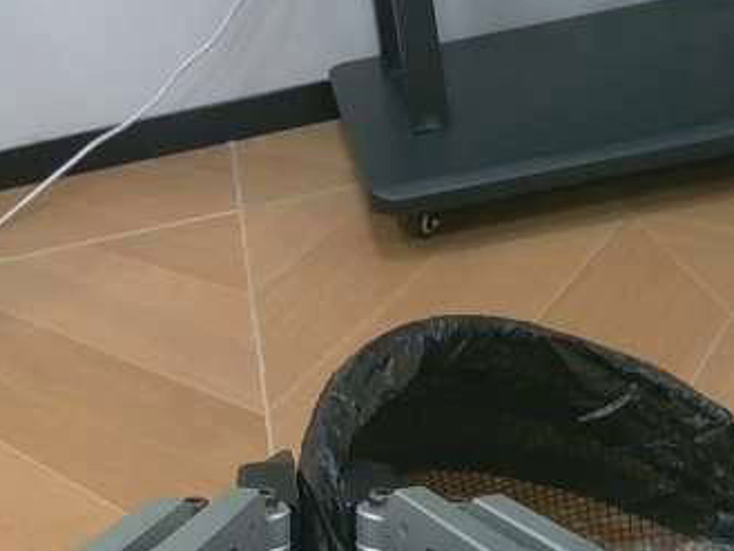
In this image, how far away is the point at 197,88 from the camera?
122.0 centimetres

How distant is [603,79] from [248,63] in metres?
0.476

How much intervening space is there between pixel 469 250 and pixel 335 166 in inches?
11.27

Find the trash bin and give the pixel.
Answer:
(601, 469)

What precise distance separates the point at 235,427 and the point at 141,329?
0.199 metres

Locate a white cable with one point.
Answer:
(146, 110)

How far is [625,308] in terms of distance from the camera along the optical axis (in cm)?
79.0

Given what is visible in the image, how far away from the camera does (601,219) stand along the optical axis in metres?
0.926

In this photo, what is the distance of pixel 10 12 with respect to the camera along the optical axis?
1.122m

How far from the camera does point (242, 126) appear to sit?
1.253m

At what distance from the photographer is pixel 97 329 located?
34.51 inches

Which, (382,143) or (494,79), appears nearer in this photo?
(382,143)

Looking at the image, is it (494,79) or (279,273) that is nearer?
(279,273)

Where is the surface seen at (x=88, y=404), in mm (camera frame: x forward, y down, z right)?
(770, 117, -251)

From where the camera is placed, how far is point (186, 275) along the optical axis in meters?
0.947

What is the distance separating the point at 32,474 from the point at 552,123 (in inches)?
24.13

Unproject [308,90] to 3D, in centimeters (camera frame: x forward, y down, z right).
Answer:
(124.6, -26.2, -8.4)

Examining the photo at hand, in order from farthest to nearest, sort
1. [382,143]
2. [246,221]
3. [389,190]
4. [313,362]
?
[246,221] → [382,143] → [389,190] → [313,362]

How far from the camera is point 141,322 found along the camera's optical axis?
2.879 feet
